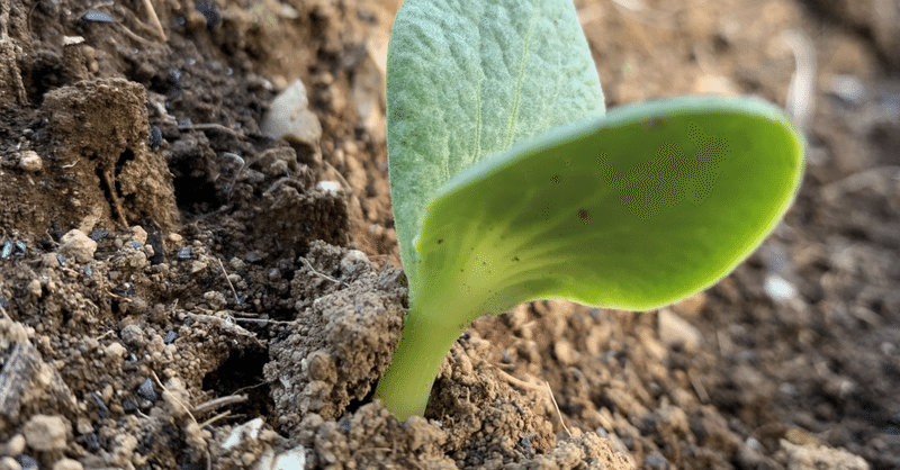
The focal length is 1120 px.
Question: Need depth of the green stem from the camera. I need it in mm. Just the number.
Answer: 113

Question: Which of the two, the green cotyledon leaf at (612, 208) or the small stone at (293, 117), is further from the camera?
Answer: small stone

Question: what is distance between the green stem at (415, 364) and the small stone at (293, 117)
I need it in mm. Just the number.
Answer: 44

Question: how about the surface at (167, 73), is it farther than 180 millimeters from the camera
Answer: No

Question: Report the depth value at the surface at (677, 129). I need it in mm. Just the number.
Answer: 95

Question: For this image, is the surface at (179, 315) less than 62 millimeters away from the camera?
Answer: No

